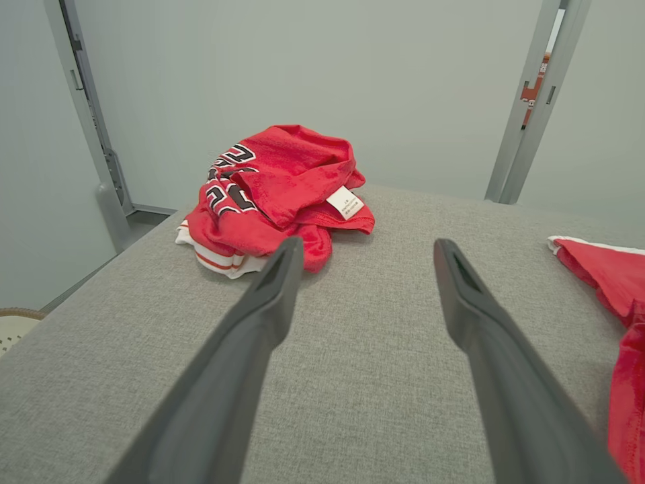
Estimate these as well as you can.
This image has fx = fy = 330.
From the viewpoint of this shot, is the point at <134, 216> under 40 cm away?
no
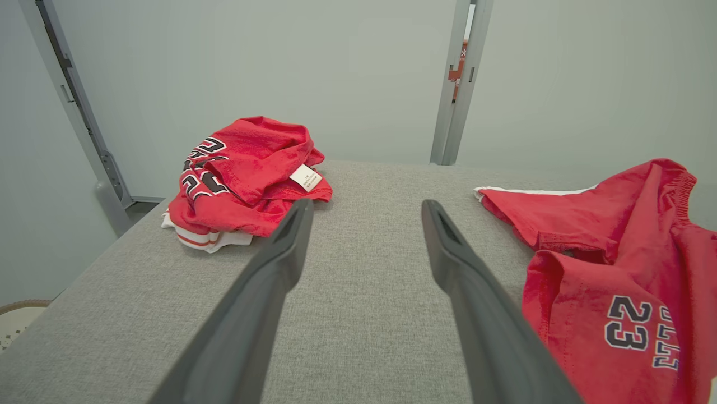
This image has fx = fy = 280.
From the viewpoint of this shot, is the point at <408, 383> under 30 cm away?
yes
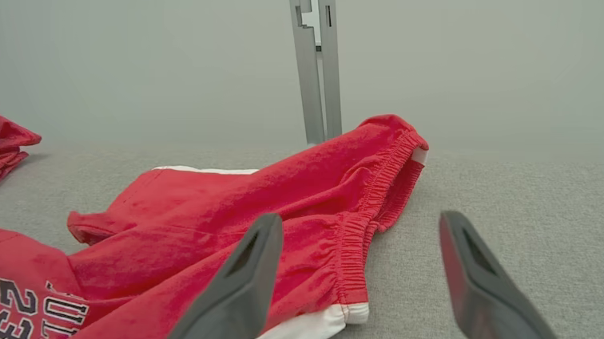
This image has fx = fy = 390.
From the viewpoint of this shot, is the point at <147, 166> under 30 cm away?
no
